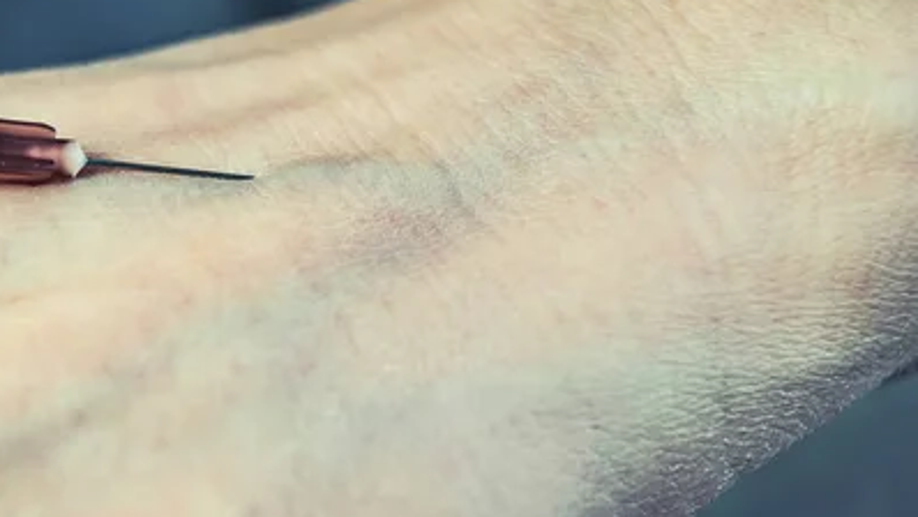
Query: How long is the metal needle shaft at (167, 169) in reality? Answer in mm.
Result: 13 mm
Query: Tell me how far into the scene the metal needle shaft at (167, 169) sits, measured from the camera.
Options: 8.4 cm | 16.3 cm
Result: 16.3 cm
